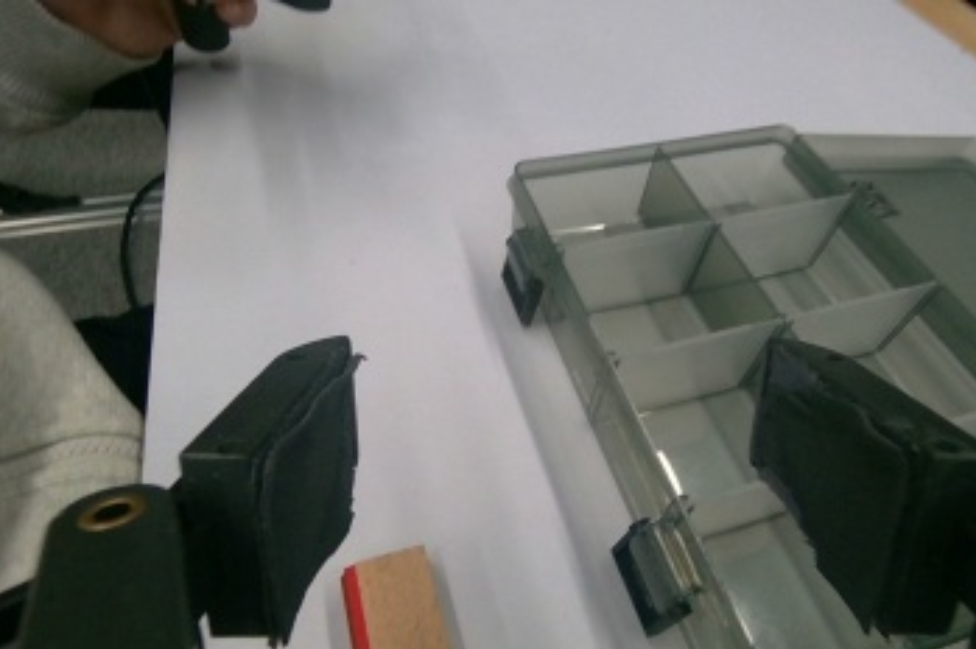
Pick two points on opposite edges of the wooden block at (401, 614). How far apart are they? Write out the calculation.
Actual size ≈ 2.4 cm
Edge pixels: (350, 627), (440, 606)
Apparent size = √((440 − 350)² + (627 − 606)²) = 92 px
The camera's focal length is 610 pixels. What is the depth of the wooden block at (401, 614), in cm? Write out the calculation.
Depth = focal length × actual size ÷ apparent size = 610 × 2.4 ÷ 92 = 15.9 cm
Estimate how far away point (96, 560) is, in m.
0.056
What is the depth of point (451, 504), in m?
0.198
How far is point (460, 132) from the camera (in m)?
0.320
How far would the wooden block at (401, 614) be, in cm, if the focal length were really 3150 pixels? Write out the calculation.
Depth = focal length × actual size ÷ apparent size = 3150 × 2.4 ÷ 92 = 82.2 cm
